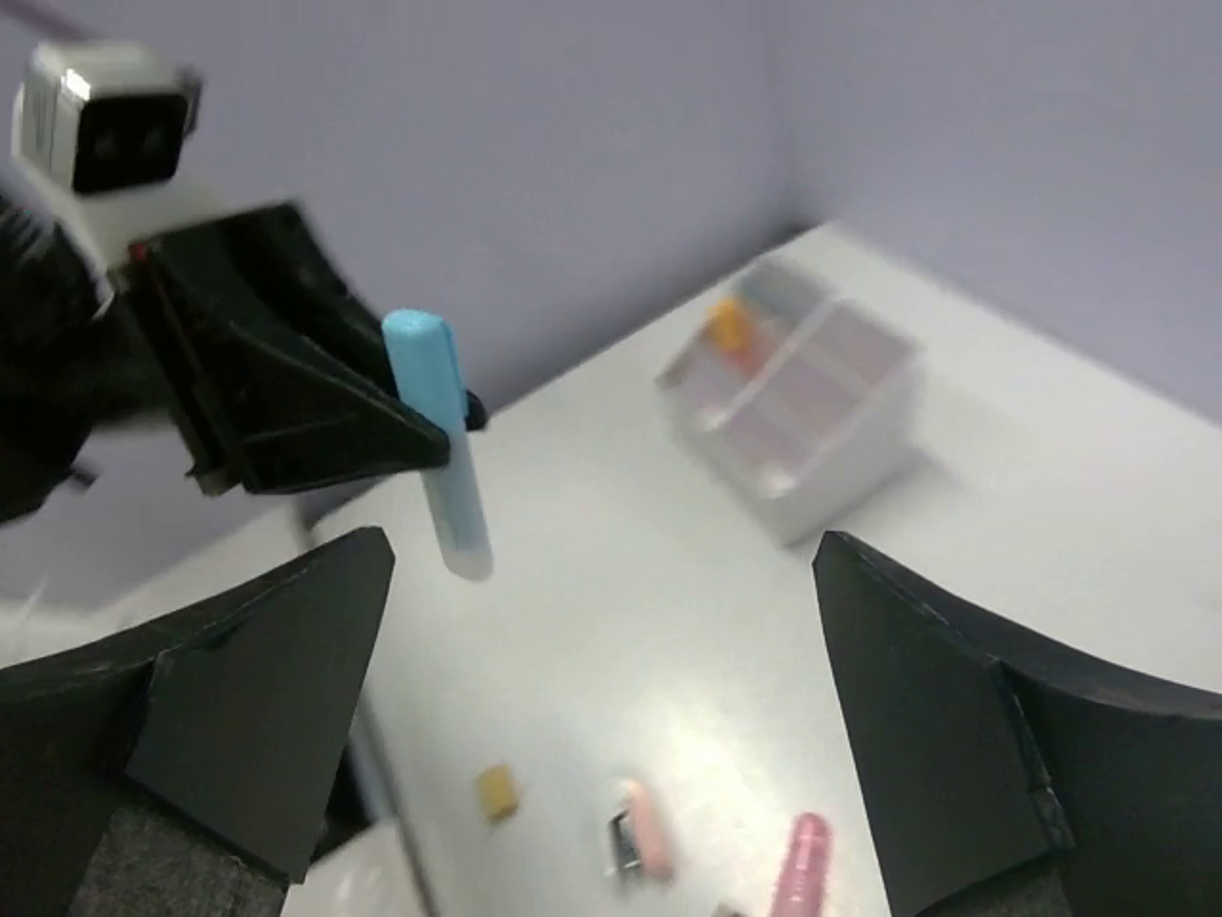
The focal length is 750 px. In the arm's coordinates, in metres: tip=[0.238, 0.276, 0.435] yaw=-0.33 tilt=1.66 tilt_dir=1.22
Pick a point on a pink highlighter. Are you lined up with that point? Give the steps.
Pink highlighter: pixel (804, 874)
Where the gripper would land if lowered vertically: below the picture
Error right in the picture ≈ 0.013 m
Error up in the picture ≈ 0.055 m
Picture right, in the arm's axes = (cos(yaw), sin(yaw)) = (cos(-0.33), sin(-0.33)) = (0.946, -0.324)
Picture up, in the arm's axes = (-sin(yaw), cos(yaw)) = (0.324, 0.946)
Move = error right * picture right + error up * picture up = 0.013 * (0.946, -0.324) + 0.055 * (0.324, 0.946) = (0.030, 0.048) m
Target = tip + move = (0.238, 0.276) + (0.030, 0.048) = (0.268, 0.324) m
Distance to move = sqrt(0.030^2 + 0.048^2) = 0.057 m
Lined up (within 0.02 m)? 0.057 >= 0.02, so no
